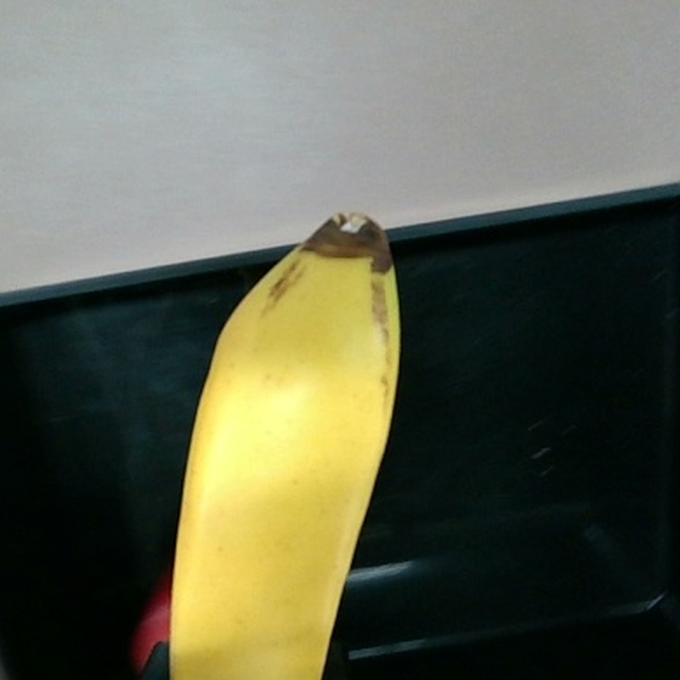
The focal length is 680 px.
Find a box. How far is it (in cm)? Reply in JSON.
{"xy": [595, 565], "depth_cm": 35.8}
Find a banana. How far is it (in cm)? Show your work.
Position in the image: (293, 417)
Opposite edges: (181, 505), (355, 541)
Span in pixels = sqrt((355 - 181)^2 + (541 - 505)^2) = 178 px
Real span: about 3.4 cm
Depth = focal length * real span / span in pixels = 680 * 3.4 / 178 = 13.0 cm
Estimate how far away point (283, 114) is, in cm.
27.9
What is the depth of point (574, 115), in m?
0.28
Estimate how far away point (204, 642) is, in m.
0.13
